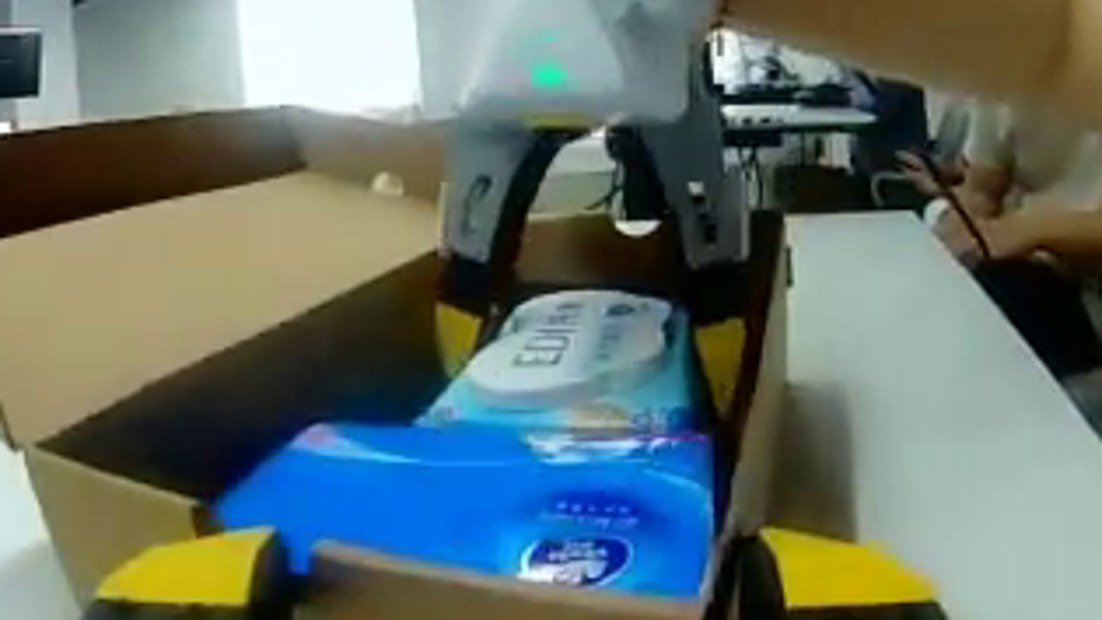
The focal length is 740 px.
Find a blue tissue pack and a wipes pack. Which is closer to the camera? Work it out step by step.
Blue tissue pack: pixel (568, 509), depth ≈ 15.7 cm
Wipes pack: pixel (575, 359), depth ≈ 26.0 cm
Compare the depths: 15.7 < 26.0
Closer to the camera: blue tissue pack
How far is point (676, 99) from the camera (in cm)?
23.9
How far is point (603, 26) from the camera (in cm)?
21.3
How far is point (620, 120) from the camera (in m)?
0.227
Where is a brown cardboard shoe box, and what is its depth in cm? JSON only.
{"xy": [155, 295], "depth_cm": 23.2}
